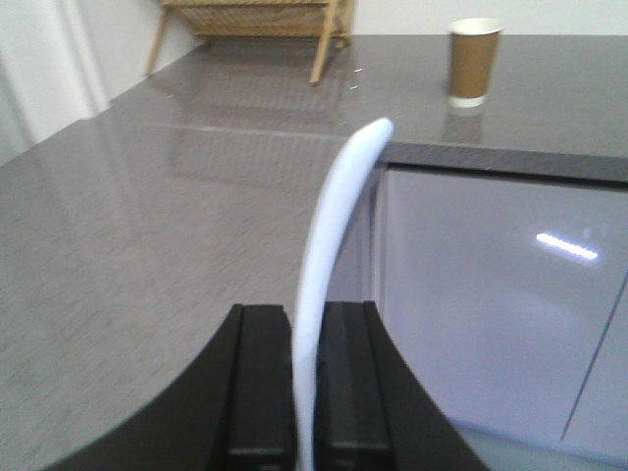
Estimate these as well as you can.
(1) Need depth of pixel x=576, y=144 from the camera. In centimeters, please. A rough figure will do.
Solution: 73 centimeters.
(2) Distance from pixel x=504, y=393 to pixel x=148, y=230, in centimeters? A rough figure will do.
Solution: 84 centimeters.
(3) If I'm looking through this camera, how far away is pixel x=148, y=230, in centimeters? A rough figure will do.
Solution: 65 centimeters.
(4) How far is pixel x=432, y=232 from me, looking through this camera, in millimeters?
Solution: 887 millimeters.
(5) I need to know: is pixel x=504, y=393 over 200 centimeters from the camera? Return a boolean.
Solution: False
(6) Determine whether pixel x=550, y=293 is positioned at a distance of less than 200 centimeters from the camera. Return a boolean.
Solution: True
